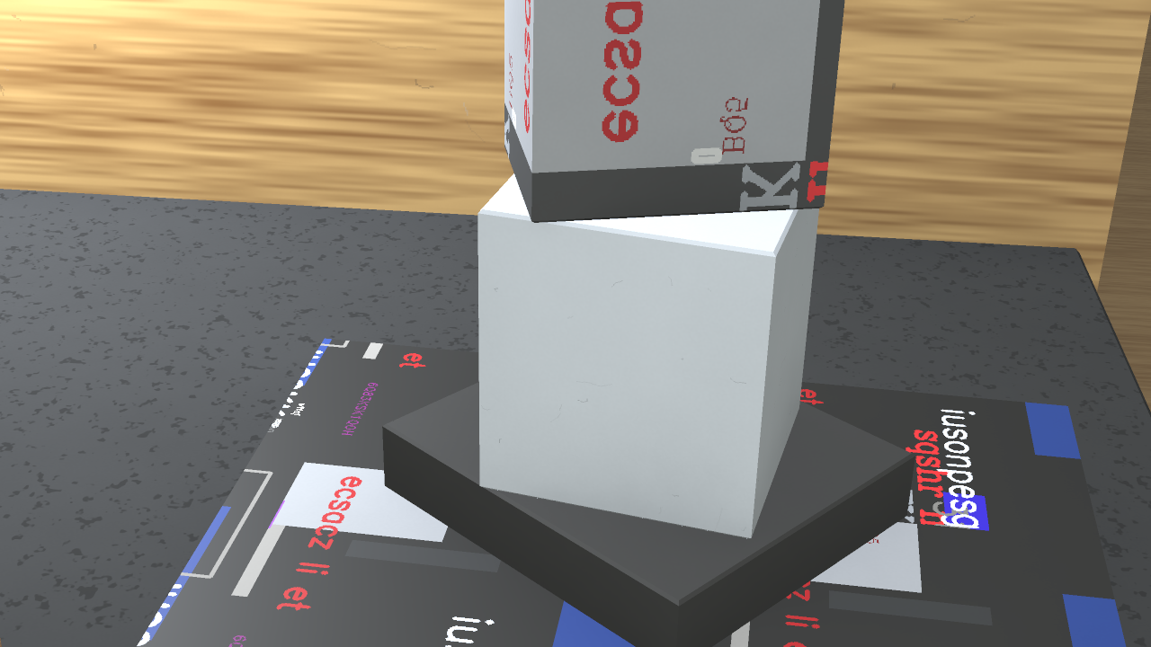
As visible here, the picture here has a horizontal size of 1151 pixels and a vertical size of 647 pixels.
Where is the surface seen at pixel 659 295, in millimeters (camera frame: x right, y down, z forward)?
(19, -7, 370)

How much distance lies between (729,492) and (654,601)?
0.107 ft

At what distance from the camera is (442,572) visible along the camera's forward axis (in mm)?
414

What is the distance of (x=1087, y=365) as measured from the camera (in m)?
0.576

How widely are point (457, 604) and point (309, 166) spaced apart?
318mm

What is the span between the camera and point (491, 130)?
0.663 meters

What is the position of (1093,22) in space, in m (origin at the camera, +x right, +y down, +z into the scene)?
(0.200, -0.116, 0.621)

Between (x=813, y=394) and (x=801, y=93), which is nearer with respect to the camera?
(x=801, y=93)

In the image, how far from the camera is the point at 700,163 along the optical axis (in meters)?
0.368

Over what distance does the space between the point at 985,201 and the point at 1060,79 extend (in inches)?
2.27

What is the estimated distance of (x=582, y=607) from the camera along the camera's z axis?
39.8 cm

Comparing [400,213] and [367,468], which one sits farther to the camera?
[400,213]

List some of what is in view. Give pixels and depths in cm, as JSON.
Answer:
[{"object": "box", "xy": [642, 358], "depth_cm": 37.9}]

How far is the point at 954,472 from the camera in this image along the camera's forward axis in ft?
1.514

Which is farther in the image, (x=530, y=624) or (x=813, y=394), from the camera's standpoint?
(x=813, y=394)

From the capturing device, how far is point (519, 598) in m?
0.405

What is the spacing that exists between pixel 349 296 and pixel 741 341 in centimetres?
27.2

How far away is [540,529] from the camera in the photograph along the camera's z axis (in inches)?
15.77
